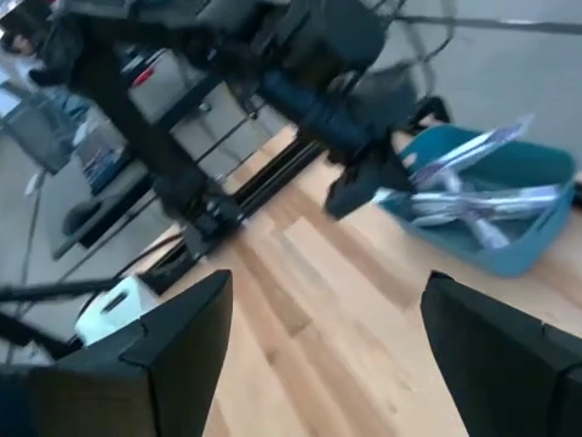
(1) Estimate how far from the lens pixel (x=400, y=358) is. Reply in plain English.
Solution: The depth of pixel (x=400, y=358) is 44.1 centimeters.
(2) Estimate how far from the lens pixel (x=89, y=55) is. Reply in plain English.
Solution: The depth of pixel (x=89, y=55) is 47.2 centimeters.
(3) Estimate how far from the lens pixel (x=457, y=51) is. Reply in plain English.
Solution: The depth of pixel (x=457, y=51) is 223.9 centimeters.
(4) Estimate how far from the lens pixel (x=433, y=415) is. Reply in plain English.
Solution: The depth of pixel (x=433, y=415) is 38.9 centimeters.
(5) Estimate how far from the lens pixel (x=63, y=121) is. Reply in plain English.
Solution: The depth of pixel (x=63, y=121) is 318.0 centimeters.
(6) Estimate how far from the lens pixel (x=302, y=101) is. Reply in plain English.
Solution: The depth of pixel (x=302, y=101) is 36.3 centimeters.
